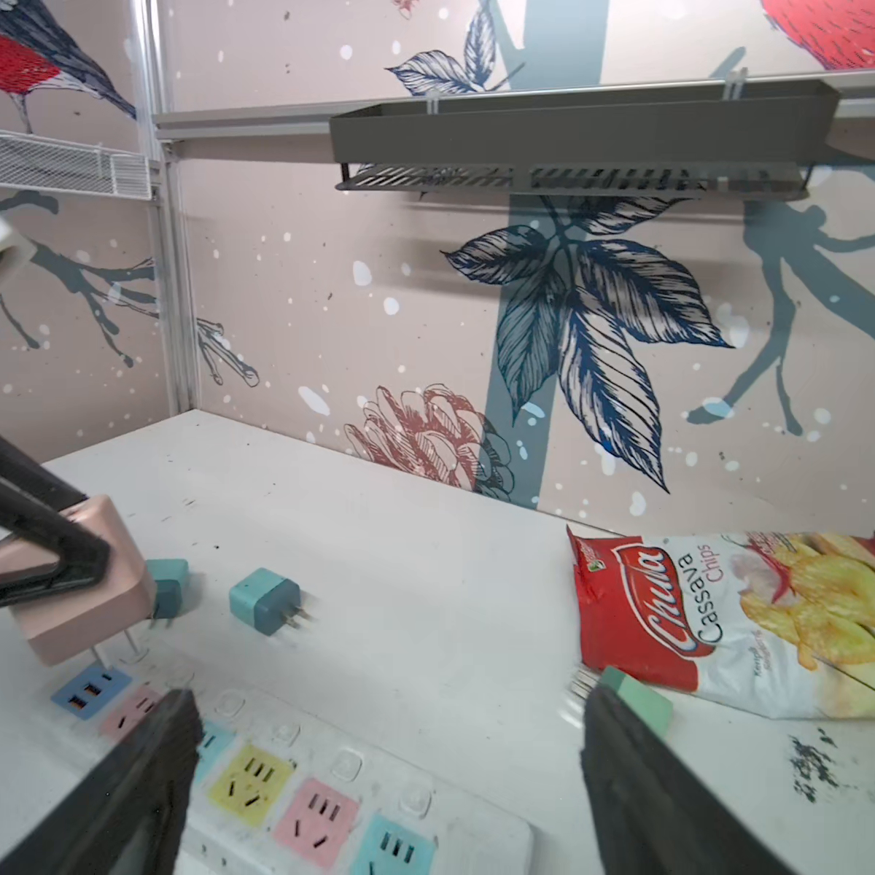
Please report the left/right offset of the chips bag at (774,624) from the gripper. Measure in cm. Roughly is fine. Say it as you would aloud.
Answer:
right: twenty-nine centimetres
What is the fingertip distance to the smooth boxy pink plug at (64,624), in cm? Roughly is fine. Say it as you would aloud.
Answer:
fourteen centimetres
How much reach is still needed along the approach axis to get level with the chips bag at (774,624), in cm? Roughly is fine. Say it as you would aloud.
Answer:
twenty centimetres
